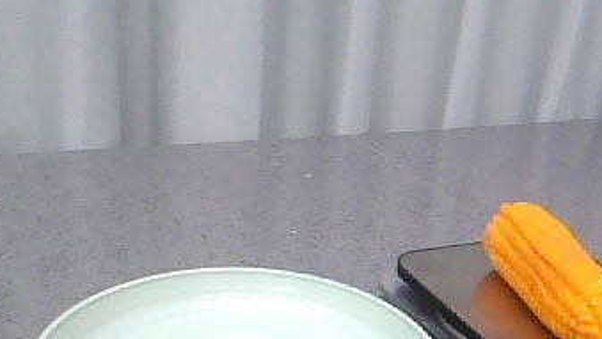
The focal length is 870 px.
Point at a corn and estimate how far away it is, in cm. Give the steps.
Pixel: (537, 252)
Edge pixels: (528, 305), (588, 252)
Size in pixels = √((588 - 528)² + (305 - 252)²) = 80 px
Physical size ≈ 4.5 cm
Distance from the camera = focal length × physical size / size in pixels = 870 × 4.5 / 80 = 48.9 cm
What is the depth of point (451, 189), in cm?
75.8
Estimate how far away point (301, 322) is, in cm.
50.1
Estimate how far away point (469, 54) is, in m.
0.878
